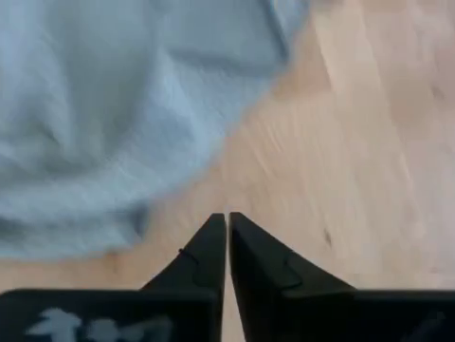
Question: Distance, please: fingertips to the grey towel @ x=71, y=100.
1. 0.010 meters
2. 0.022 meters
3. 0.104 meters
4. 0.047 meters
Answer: 3

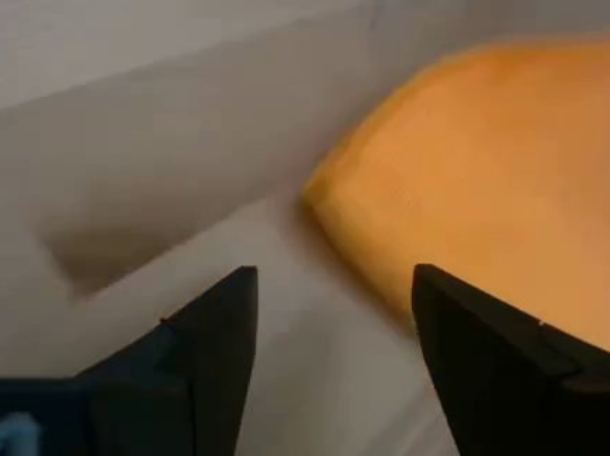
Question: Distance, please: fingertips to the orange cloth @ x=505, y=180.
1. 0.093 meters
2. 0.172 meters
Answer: 1

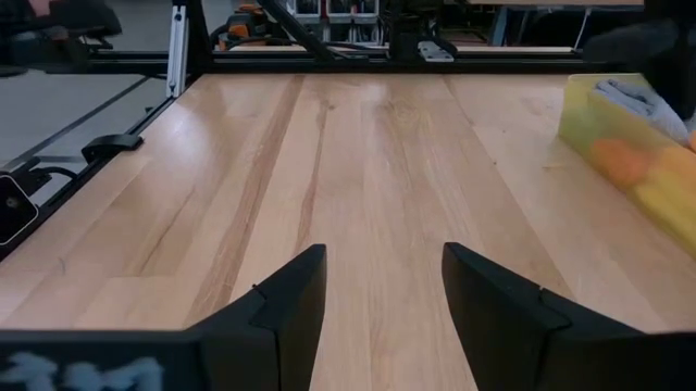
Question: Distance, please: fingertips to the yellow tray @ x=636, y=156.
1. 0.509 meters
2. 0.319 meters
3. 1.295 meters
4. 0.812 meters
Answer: 2

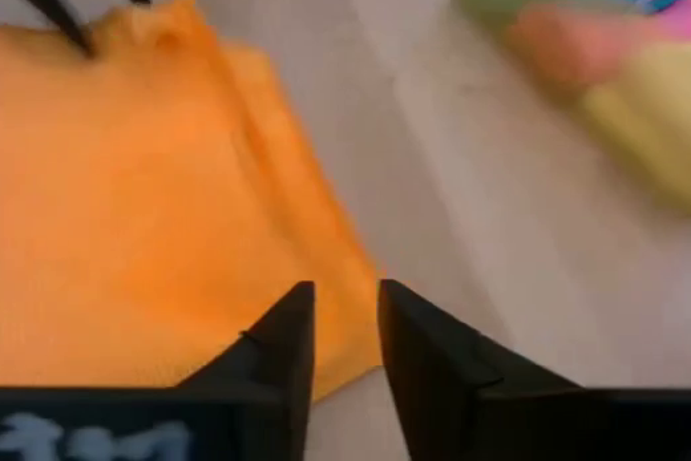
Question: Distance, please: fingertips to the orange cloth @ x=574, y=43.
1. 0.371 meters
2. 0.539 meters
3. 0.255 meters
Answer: 3

